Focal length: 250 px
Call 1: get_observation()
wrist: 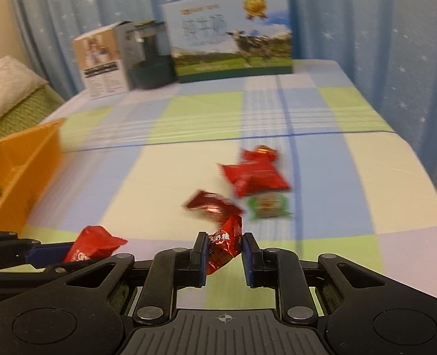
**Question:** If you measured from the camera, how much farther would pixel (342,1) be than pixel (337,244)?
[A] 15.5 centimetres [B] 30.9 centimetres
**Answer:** [B]

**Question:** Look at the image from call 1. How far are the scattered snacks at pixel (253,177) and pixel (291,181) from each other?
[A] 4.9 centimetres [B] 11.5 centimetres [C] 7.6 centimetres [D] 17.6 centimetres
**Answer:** [A]

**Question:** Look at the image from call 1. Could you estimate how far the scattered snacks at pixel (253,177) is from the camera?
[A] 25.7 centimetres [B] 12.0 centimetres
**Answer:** [A]

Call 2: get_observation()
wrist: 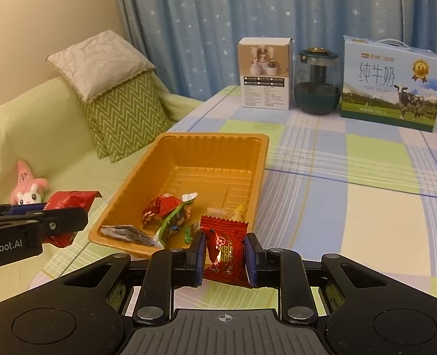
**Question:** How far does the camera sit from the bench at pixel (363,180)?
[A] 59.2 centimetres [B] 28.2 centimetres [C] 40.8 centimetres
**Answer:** [C]

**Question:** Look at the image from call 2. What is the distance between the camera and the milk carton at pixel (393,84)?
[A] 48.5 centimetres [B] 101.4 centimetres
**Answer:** [A]

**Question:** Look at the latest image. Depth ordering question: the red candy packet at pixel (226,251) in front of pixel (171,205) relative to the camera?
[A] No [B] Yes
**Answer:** [B]

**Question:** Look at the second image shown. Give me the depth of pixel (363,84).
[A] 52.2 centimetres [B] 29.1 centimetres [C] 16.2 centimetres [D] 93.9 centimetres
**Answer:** [A]

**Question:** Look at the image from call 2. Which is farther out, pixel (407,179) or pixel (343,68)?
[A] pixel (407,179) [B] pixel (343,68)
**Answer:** [B]

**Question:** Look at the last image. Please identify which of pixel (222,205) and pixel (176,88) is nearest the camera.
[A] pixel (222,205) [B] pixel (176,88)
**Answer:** [A]

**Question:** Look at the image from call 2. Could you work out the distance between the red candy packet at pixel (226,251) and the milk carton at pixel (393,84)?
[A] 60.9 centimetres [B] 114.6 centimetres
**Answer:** [A]

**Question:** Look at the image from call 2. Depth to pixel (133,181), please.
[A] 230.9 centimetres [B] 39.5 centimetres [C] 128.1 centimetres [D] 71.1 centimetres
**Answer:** [B]

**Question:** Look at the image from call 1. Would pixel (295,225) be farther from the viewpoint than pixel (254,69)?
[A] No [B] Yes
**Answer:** [A]

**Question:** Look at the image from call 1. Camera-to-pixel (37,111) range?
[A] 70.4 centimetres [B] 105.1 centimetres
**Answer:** [B]

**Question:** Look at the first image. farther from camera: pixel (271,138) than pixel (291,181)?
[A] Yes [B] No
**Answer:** [A]

